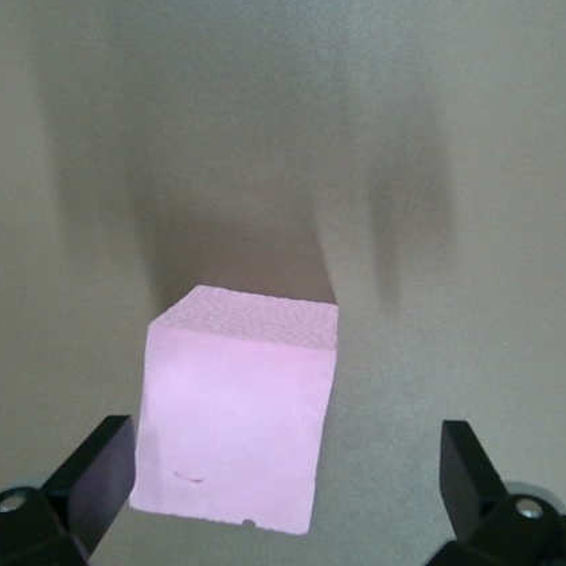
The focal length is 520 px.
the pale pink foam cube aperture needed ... 5.8 cm
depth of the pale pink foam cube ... 16.4 cm
